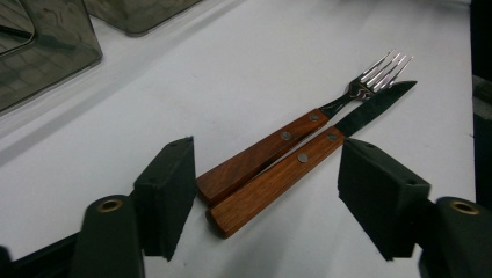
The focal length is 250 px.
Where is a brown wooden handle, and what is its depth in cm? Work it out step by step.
Location: (243, 205)
Endpoints: (269, 167), (285, 190)
Span in the image = sqrt((285 - 269)^2 + (190 - 167)^2) = 28 px
True span: about 1.5 cm
Distance = focal length * true span / span in the image = 250 * 1.5 / 28 = 13.4 cm
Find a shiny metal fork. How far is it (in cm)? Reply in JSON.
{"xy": [376, 79], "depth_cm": 21.7}
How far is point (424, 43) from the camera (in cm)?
27.1
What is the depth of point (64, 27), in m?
0.149
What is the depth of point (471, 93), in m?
0.225
